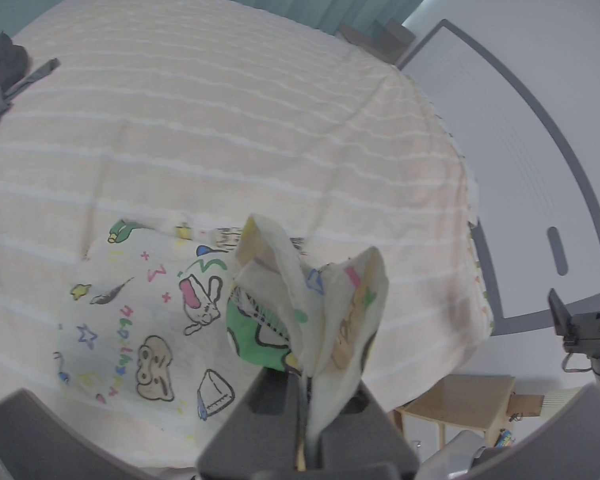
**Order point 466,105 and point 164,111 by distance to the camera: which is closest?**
point 164,111

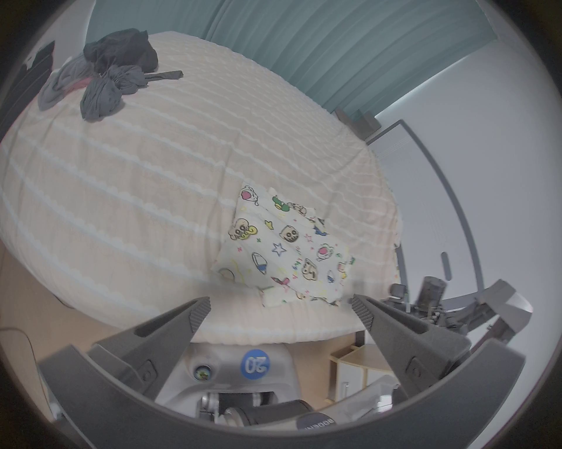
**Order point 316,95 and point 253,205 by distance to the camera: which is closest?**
point 253,205

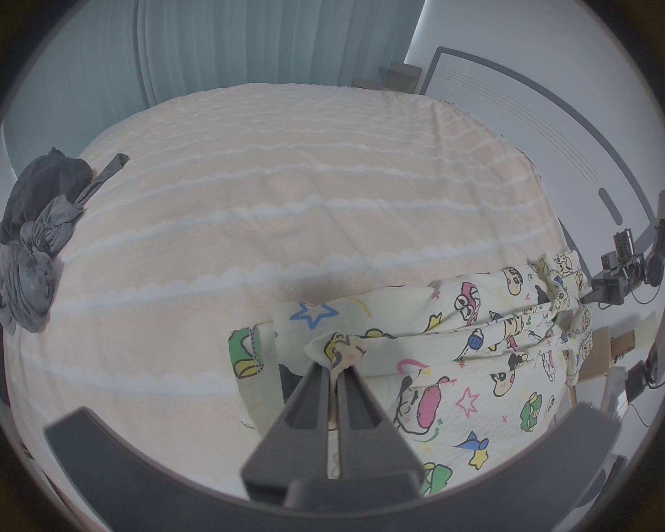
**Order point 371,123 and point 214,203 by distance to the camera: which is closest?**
point 214,203

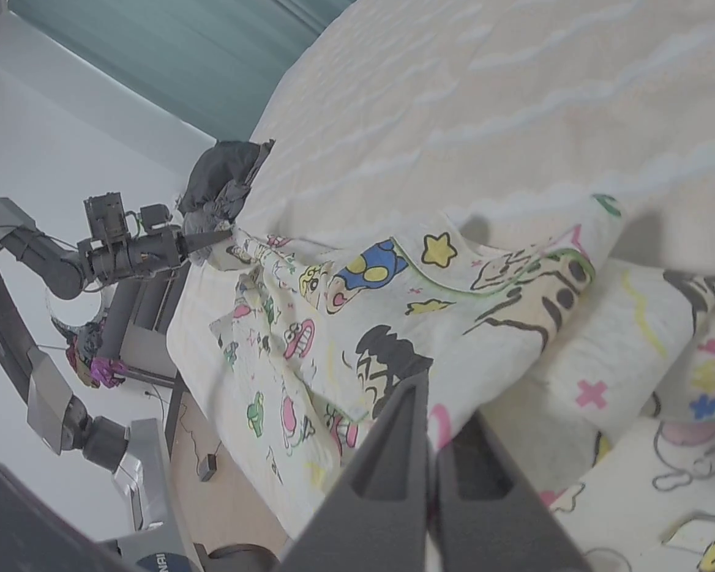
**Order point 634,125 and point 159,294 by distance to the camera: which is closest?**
point 634,125

